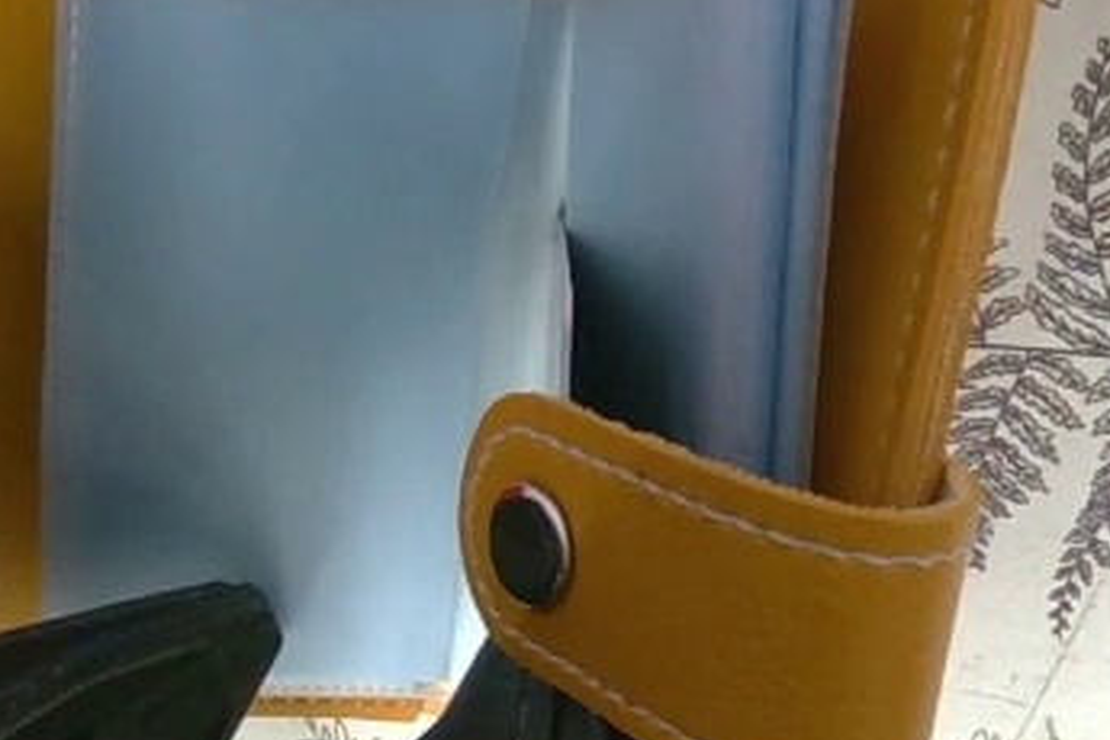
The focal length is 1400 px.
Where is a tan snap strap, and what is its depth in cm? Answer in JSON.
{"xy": [722, 600], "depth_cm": 9.5}
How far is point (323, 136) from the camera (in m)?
0.136
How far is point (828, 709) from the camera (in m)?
0.094
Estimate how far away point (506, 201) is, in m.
0.139
